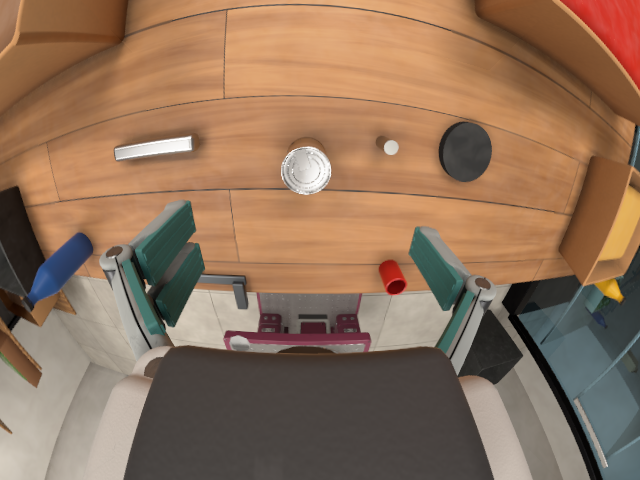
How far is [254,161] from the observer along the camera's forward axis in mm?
350

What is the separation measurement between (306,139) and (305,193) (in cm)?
8.4

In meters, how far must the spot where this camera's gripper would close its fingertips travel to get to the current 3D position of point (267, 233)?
0.292

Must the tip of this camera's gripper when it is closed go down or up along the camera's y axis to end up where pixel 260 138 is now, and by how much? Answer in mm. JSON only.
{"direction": "up", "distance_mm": 145}

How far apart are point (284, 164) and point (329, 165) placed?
0.051 meters

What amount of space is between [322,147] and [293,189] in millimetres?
77

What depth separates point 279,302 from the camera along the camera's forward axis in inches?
48.71

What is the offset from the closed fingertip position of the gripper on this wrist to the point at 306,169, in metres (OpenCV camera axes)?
(-0.008, -0.080, 0.148)

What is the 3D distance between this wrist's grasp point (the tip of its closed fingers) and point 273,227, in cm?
28.5

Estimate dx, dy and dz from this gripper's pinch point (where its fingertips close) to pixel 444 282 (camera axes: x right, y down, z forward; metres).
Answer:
(0.063, 0.020, -0.032)

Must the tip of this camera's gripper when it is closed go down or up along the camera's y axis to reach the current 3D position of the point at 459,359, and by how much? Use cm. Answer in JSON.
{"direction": "down", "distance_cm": 3.8}

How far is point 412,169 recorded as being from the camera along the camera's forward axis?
1.200 ft

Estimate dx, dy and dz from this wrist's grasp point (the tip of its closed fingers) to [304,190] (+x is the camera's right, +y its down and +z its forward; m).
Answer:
(-0.010, -0.058, 0.161)

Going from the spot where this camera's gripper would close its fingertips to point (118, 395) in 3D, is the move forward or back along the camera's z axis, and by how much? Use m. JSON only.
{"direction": "back", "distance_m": 0.103}

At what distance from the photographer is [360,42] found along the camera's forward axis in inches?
10.44

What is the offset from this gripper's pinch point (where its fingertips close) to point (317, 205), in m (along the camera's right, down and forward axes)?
(0.004, -0.053, 0.259)

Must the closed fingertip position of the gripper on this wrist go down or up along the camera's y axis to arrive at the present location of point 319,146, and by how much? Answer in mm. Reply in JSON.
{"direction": "up", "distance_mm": 116}

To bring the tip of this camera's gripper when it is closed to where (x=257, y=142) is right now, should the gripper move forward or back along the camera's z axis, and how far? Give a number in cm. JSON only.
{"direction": "forward", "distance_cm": 20.3}

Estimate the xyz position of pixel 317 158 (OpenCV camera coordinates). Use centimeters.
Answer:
(-0.3, -9.2, 27.4)

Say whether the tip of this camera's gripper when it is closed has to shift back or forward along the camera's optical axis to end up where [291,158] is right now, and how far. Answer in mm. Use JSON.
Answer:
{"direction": "forward", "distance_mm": 140}
